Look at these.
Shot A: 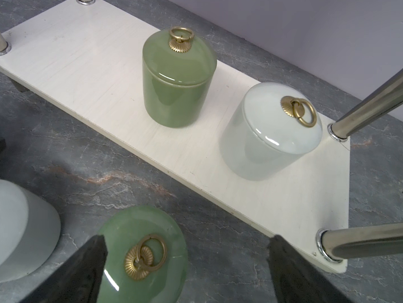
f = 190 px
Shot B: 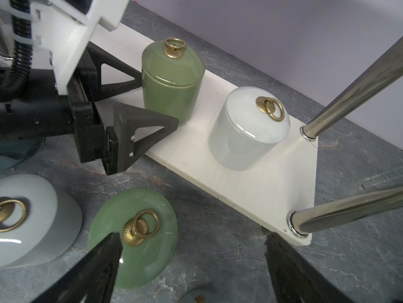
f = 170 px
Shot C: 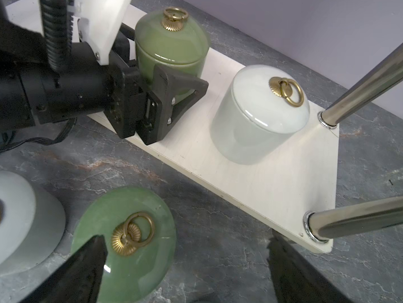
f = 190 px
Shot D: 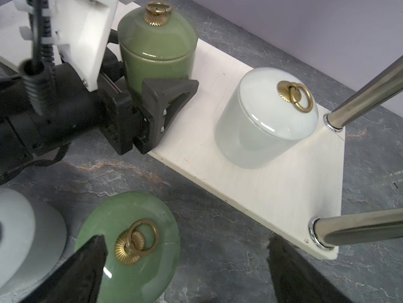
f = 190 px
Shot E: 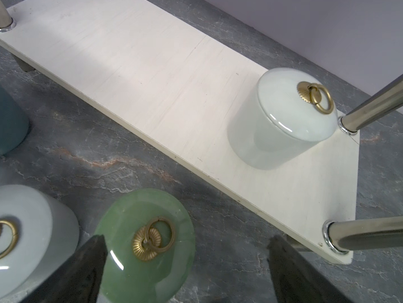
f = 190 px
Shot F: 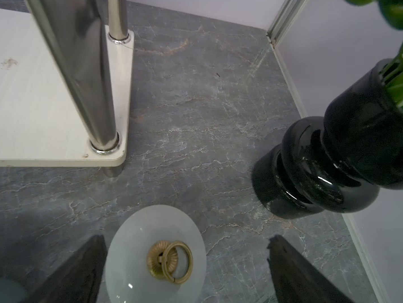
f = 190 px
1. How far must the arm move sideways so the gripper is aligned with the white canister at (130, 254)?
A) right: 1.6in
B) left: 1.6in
B
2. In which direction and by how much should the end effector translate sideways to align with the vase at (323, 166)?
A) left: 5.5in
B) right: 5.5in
B
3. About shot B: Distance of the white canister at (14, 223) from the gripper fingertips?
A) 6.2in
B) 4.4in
A
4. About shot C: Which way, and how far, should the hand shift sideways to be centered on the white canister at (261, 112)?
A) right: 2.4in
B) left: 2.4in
A
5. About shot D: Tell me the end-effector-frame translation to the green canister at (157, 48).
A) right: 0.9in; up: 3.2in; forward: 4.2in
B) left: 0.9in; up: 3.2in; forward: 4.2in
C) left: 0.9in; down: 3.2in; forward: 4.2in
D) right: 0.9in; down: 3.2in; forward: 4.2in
B
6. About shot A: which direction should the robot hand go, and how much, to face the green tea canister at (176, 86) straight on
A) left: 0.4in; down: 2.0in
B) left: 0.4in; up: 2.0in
B
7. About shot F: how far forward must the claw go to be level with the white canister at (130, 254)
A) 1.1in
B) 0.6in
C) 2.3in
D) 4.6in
A
